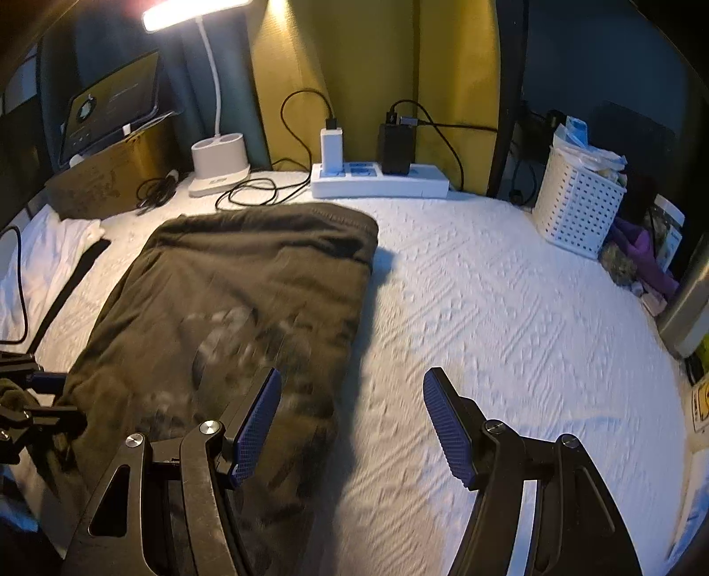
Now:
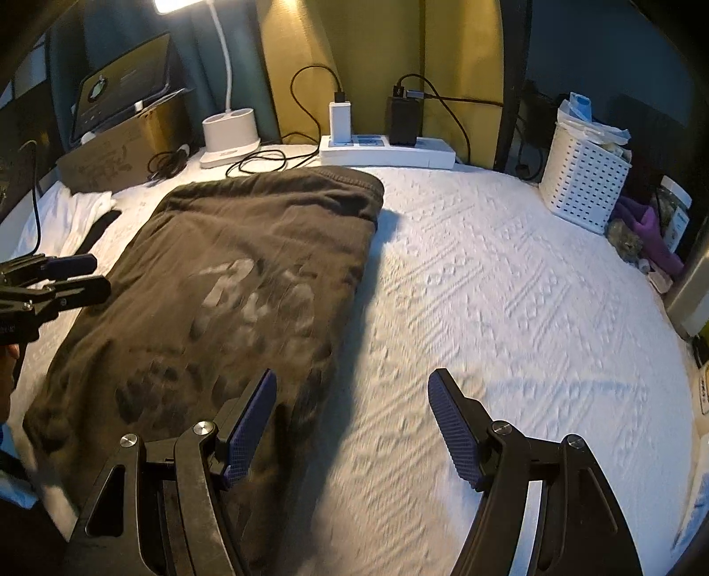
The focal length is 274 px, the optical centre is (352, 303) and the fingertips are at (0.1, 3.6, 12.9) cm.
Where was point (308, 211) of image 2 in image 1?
[301, 254]
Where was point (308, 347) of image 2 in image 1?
[310, 404]
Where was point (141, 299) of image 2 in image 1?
[138, 342]
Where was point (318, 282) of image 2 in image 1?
[315, 335]
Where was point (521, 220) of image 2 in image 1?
[516, 253]
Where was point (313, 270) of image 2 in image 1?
[308, 321]
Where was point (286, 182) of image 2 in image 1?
[278, 220]
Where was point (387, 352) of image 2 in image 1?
[386, 407]
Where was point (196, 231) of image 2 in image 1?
[188, 271]
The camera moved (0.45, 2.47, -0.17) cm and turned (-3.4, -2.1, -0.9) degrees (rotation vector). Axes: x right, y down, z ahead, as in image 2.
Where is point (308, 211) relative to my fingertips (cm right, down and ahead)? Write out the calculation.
Same point in image 1: (301, 254)
Lens distortion: too large to triangulate
Estimated depth ≈ 22.0 cm
Right of the camera ≈ -3.7 cm
Down from the camera ≈ -7.8 cm
Offset = (right, down, depth) − fingertips = (-3.7, -7.8, 22.0) − (0.1, 3.6, 12.9) = (-3.8, -11.4, 9.1) cm
Between the fingers? no
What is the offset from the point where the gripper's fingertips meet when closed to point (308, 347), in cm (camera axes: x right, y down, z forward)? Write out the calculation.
Same point in image 1: (310, 404)
Lens distortion: too large to triangulate
Estimated depth ≈ 14.0 cm
Right of the camera = (x − centre x) × depth / focal length = (308 − 352) × 14.0 / 274 = -2.2 cm
Down from the camera = (y − centre y) × depth / focal length = (347 − 303) × 14.0 / 274 = 2.2 cm
Offset = (right, down, depth) − fingertips = (-2.2, 2.2, 14.0) − (0.1, 3.6, 12.9) = (-2.3, -1.4, 1.1) cm
Between the fingers? maybe
